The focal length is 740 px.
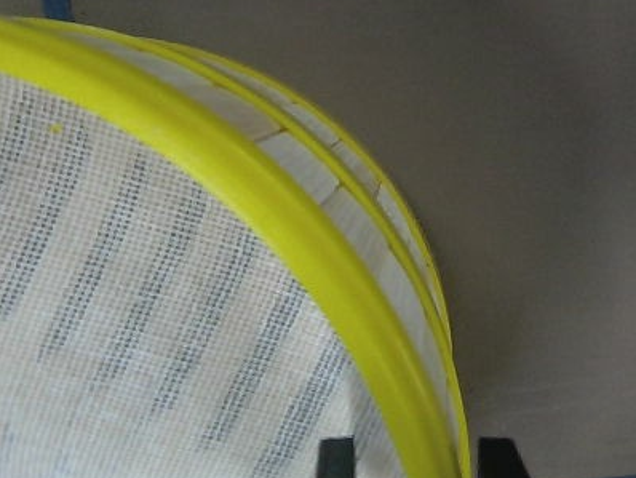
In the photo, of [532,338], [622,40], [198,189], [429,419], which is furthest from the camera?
[532,338]

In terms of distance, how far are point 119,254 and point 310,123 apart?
2.92 inches

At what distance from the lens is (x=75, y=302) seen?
0.541ft

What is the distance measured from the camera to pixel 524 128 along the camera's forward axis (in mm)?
227

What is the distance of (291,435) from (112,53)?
88 mm

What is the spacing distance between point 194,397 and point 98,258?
0.121ft

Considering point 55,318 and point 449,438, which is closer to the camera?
point 449,438

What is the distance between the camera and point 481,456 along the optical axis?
0.15 m

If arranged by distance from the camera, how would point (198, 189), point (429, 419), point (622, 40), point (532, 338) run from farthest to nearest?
point (532, 338), point (622, 40), point (198, 189), point (429, 419)

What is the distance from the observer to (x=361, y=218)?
0.489 feet

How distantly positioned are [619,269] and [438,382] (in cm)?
12.1

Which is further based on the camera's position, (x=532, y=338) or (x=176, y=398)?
(x=532, y=338)

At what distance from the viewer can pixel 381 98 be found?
0.758ft

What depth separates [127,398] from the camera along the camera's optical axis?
16.9 cm

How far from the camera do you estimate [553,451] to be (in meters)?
0.25

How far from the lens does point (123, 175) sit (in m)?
0.15

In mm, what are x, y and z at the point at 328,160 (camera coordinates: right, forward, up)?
(2, 163, 17)

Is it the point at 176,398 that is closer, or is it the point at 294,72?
the point at 176,398

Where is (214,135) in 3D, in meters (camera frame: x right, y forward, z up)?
(-0.017, 0.124, 0.017)

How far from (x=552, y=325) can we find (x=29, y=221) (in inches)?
6.38

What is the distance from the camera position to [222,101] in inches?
5.50

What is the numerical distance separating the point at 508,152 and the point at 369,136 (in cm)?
4.4

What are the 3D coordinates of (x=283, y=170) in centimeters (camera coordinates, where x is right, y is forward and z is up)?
(-0.6, 12.8, 1.2)
